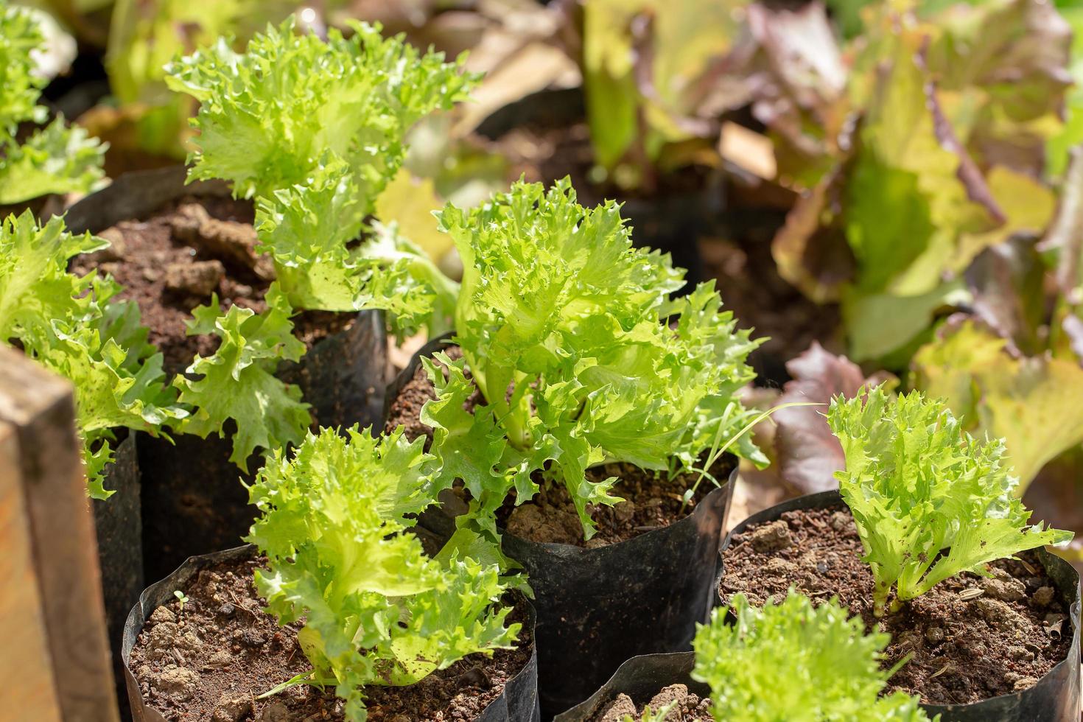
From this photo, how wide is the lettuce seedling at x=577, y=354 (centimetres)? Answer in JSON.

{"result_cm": 10.9}

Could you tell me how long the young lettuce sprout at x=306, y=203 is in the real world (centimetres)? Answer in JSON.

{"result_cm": 16.5}

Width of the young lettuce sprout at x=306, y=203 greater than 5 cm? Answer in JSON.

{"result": true}

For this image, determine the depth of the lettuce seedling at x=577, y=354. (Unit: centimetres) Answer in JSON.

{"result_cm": 61.2}

